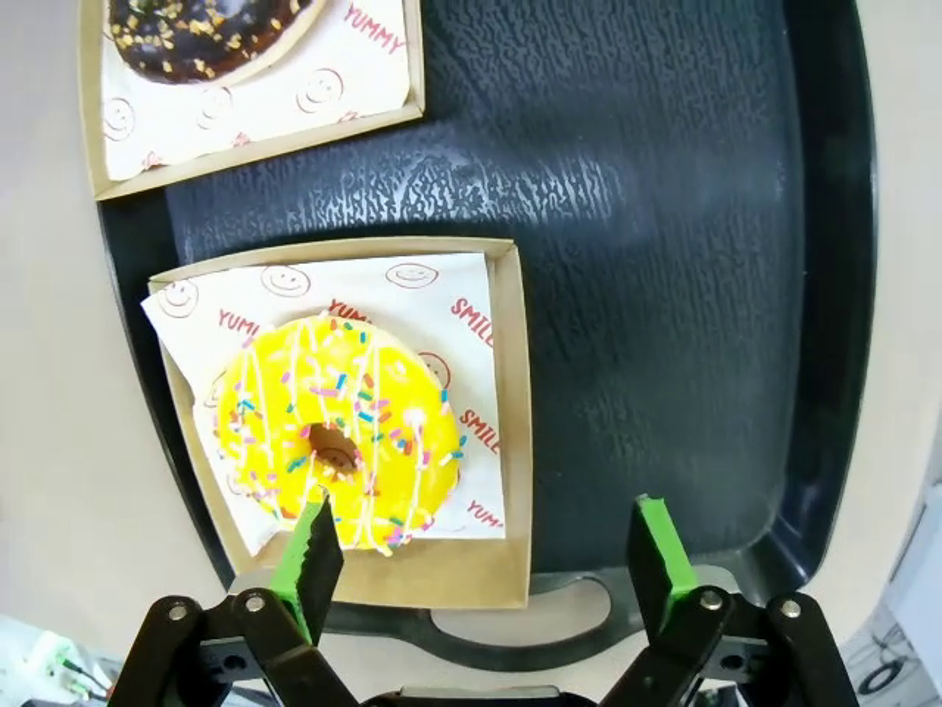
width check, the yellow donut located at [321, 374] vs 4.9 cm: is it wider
yes
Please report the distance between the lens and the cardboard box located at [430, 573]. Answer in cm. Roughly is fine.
approx. 21 cm
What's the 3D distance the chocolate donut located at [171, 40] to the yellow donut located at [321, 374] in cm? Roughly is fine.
approx. 12 cm
